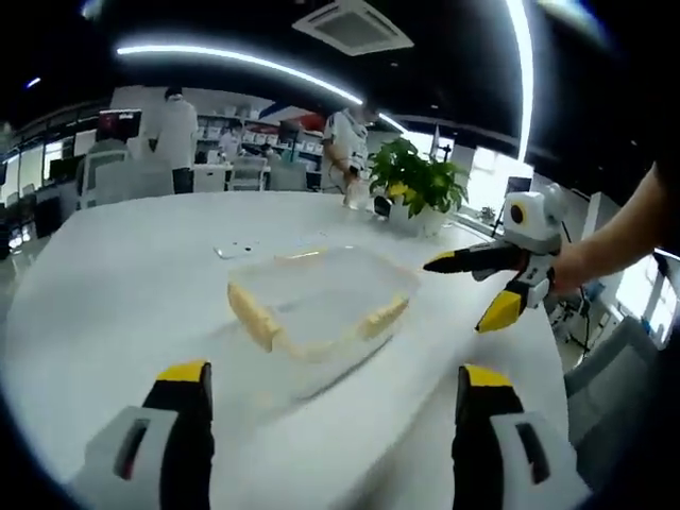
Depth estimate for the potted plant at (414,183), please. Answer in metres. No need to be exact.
0.65 metres
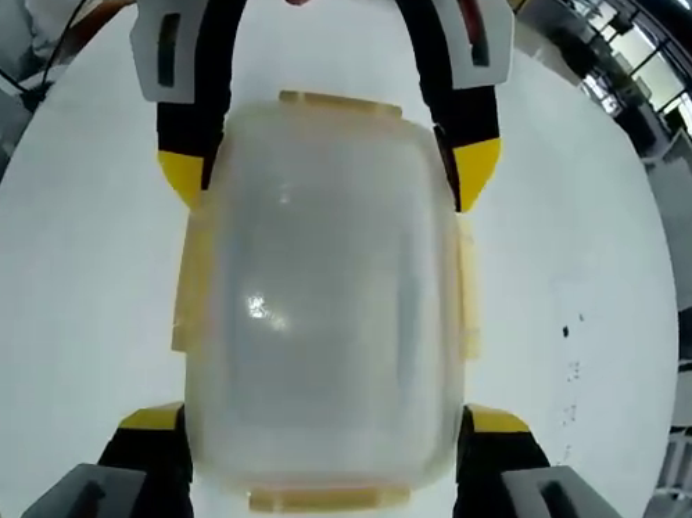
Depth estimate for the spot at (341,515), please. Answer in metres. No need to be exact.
0.13 metres
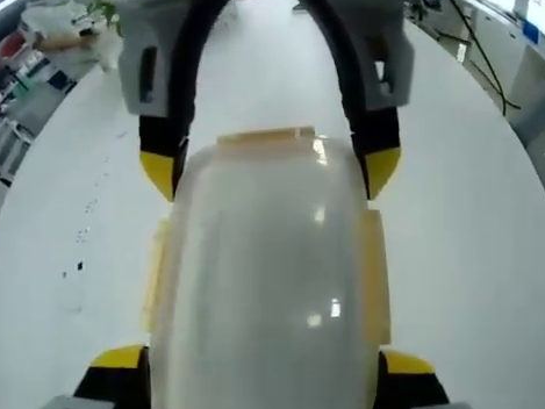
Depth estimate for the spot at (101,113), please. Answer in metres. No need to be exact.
0.40 metres
